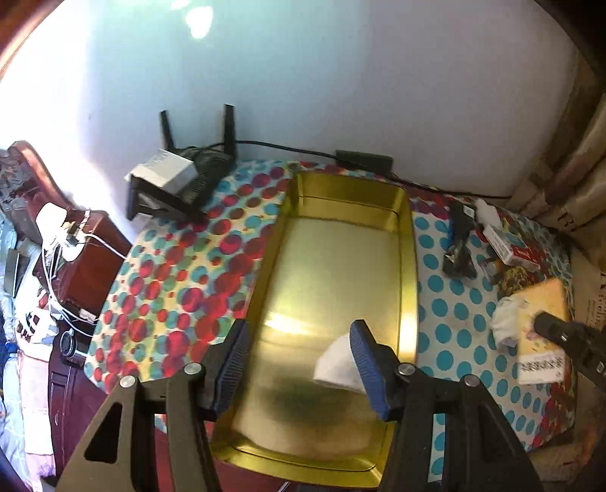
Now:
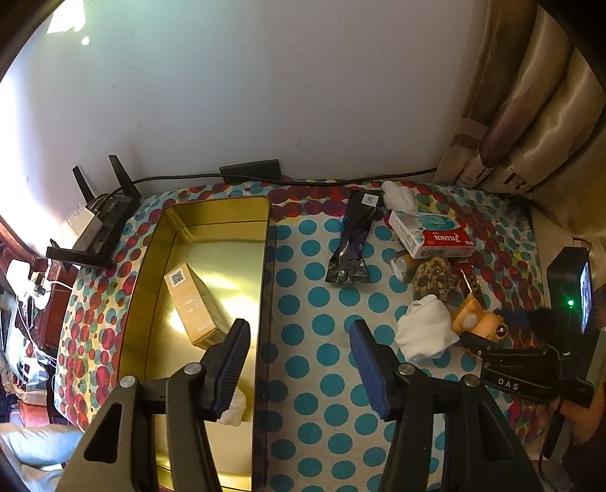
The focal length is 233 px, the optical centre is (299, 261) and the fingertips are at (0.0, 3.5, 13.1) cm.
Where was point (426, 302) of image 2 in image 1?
[513, 299]
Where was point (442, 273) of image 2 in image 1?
[523, 279]
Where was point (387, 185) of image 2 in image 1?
[479, 202]
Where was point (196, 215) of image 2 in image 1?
[325, 187]
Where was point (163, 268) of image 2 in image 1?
[281, 235]
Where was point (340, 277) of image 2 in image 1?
[454, 270]
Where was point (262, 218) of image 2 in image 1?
[389, 207]
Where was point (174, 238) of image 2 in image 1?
[291, 206]
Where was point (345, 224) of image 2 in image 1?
[453, 227]
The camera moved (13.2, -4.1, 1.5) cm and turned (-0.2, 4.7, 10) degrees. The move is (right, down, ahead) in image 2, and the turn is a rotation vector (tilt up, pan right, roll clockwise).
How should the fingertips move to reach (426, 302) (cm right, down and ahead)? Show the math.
Match in image 1: (513, 299)
Lens distortion: too large to triangulate
Depth by eye ≈ 20.4 cm
Right of the camera ≈ 12.6 cm
Down from the camera ≈ 4.1 cm
From the fingertips = (right, down, depth) - fingertips = (12.6, 4.1, 20.4) - (0.0, 3.5, 13.1) = (12.6, 0.6, 7.3) cm
Would closing now pinch that exact spot? no
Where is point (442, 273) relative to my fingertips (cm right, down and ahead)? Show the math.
Match in image 1: (523, 279)
Lens distortion: too large to triangulate
Depth by eye ≈ 21.0 cm
Right of the camera ≈ 15.0 cm
Down from the camera ≈ 1.3 cm
From the fingertips = (right, down, depth) - fingertips = (15.0, 1.3, 21.0) - (0.0, 3.5, 13.1) = (15.0, -2.2, 7.9) cm
Would closing now pinch that exact spot? no
